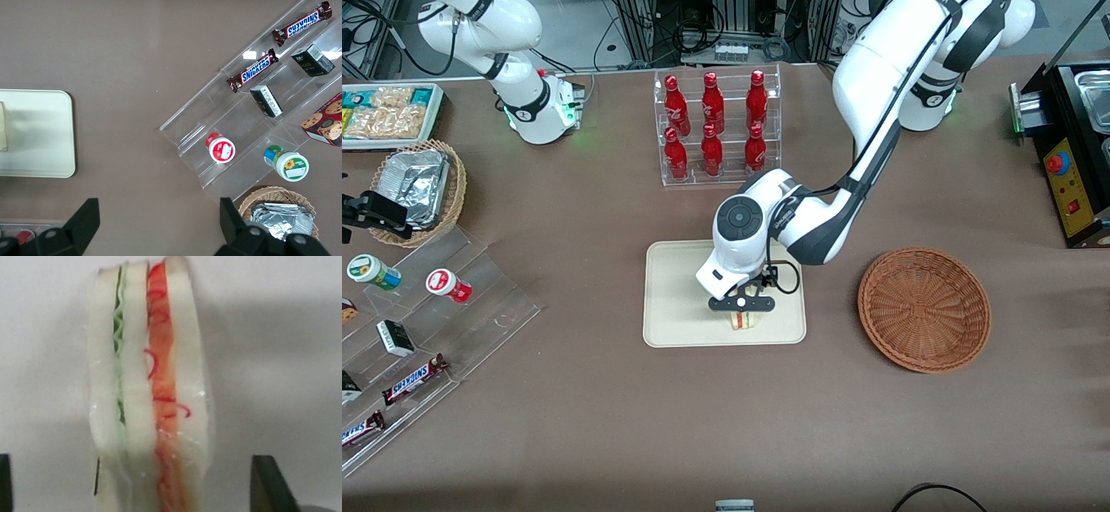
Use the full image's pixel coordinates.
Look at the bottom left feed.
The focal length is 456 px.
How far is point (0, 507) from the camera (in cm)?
14.0
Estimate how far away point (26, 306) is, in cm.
24.2
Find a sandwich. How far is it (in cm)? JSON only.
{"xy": [148, 408], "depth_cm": 17.3}
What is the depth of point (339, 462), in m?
0.259
